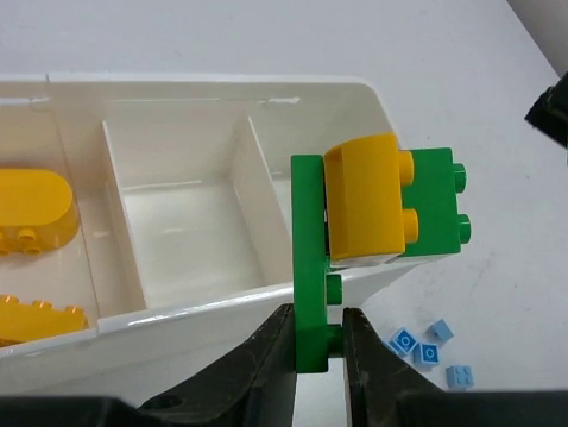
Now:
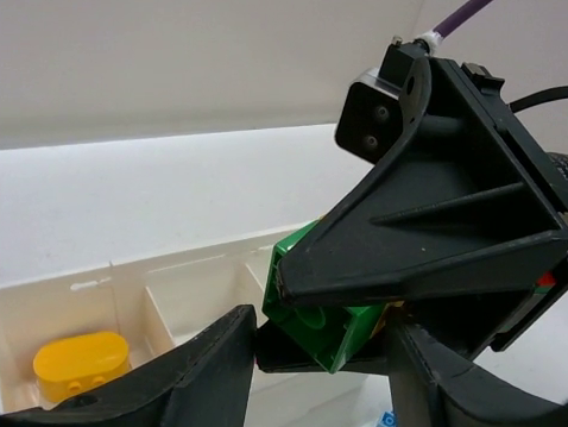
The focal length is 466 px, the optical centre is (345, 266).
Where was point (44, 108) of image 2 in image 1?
out of view
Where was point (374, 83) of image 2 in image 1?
out of view
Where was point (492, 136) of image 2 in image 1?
moved
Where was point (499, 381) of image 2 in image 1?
on the gripper
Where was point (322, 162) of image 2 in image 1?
out of view
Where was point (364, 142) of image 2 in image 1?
moved
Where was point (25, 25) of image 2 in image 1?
out of view
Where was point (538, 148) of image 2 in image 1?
moved
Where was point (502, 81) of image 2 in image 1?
moved
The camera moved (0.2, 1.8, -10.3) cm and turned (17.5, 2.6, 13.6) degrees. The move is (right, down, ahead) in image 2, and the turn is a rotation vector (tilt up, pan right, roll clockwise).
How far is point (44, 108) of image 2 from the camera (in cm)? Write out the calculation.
Match in image 1: out of view, so can't triangulate
Depth by eye ≈ 57.8 cm
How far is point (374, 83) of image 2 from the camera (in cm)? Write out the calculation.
Match in image 1: out of view, so can't triangulate
Depth by eye ≈ 23.3 cm
